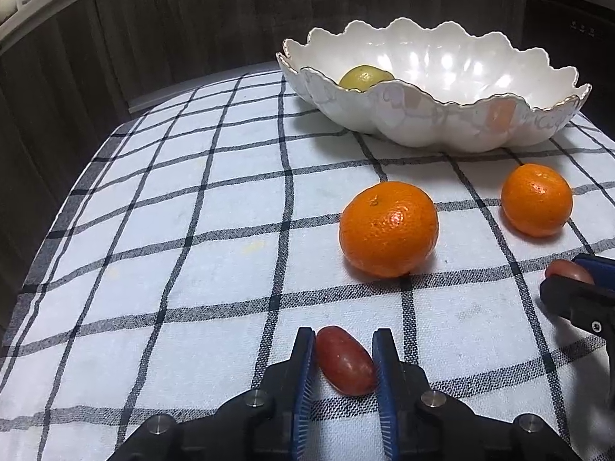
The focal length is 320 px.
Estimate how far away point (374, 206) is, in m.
0.14
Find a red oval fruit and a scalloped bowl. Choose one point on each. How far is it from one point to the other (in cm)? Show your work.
Red oval fruit: pixel (346, 364), depth ≈ 10.9 cm
Scalloped bowl: pixel (459, 91), depth ≈ 31.4 cm
Offset in the image plane ≈ 25.9 cm
Depth offset = 31.4 - 10.9 = 20.5 cm
Total distance = √(offset in the image plane² + depth offset²) = √(25.9² + 20.5²) = 33.0 cm
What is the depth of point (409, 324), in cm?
13.6
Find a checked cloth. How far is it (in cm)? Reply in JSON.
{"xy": [182, 264], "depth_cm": 16.6}
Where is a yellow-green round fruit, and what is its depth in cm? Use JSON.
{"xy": [360, 77], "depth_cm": 22.3}
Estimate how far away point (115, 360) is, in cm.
12.4
